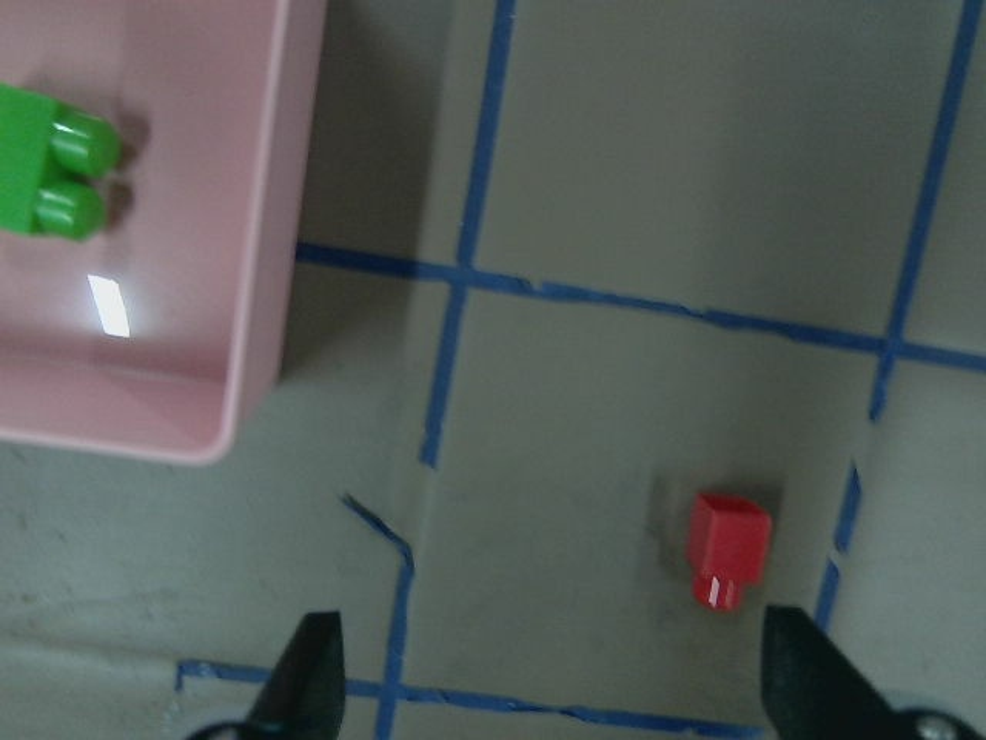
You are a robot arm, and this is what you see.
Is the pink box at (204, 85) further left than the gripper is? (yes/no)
Yes.
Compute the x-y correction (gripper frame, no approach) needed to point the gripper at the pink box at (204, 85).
Left by 155 millimeters, then up by 174 millimeters.
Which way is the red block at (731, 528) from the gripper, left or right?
Right.
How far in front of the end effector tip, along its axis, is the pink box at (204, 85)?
209 millimeters.
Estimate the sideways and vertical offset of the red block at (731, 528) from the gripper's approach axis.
Right by 107 millimeters, then down by 46 millimeters.
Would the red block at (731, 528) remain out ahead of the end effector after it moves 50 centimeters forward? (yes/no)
No.
